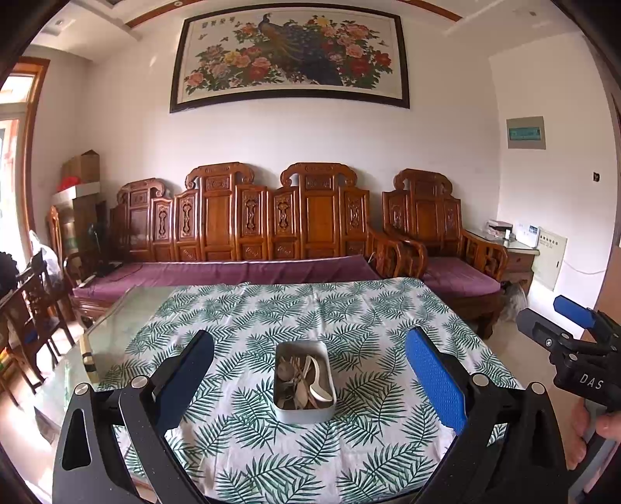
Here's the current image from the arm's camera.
[request] Is the grey rectangular tin at x=305, y=382 nearer to the point the photo was taken from than the carved wooden sofa at x=248, y=229? Write 1 for yes and 0 for no.
[reply] 1
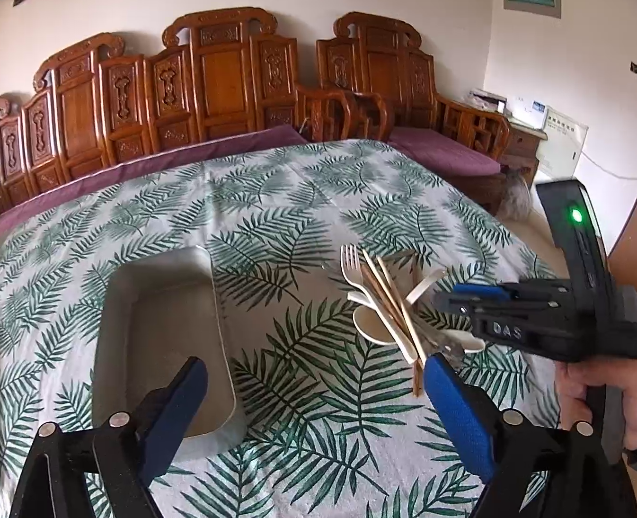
[request] Is the empty grey metal tray at x=160, y=334 nearer to the point the photo was taken from than the carved wooden bench at x=221, y=79? Write 1 for yes and 0 for no.
[reply] 1
